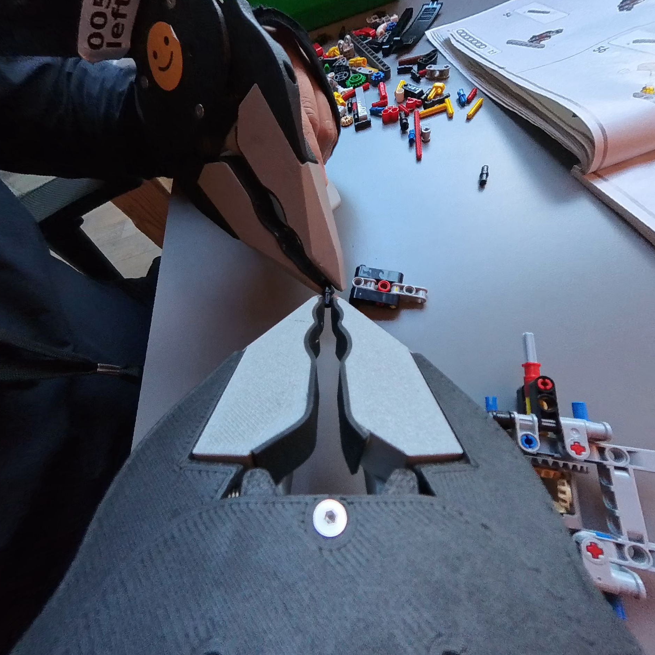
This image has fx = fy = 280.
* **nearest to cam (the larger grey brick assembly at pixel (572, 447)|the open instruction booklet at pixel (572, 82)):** larger grey brick assembly
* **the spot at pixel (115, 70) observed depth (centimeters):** 24.2
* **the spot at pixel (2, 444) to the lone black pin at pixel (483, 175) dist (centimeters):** 38.4
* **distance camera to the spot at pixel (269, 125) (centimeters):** 13.0
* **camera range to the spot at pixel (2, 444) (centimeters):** 19.0
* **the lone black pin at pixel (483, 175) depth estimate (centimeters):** 20.4
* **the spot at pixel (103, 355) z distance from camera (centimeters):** 25.6
